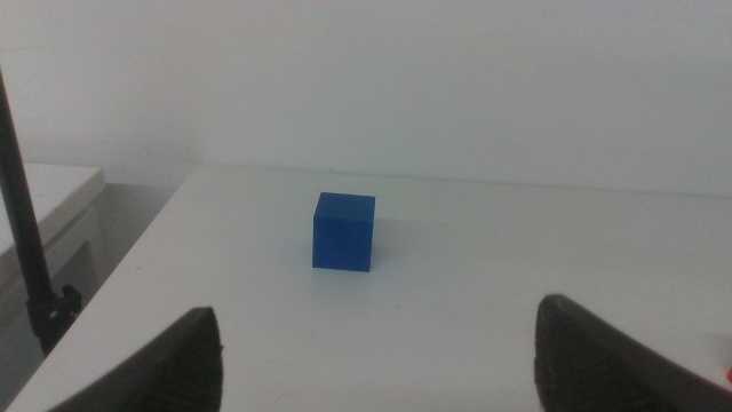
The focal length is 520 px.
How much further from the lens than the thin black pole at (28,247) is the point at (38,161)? The point at (38,161) sits 21.9 centimeters further back.
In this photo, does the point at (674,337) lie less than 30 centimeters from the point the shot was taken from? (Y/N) N
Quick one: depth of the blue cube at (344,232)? Somewhere near 44.2 centimeters.
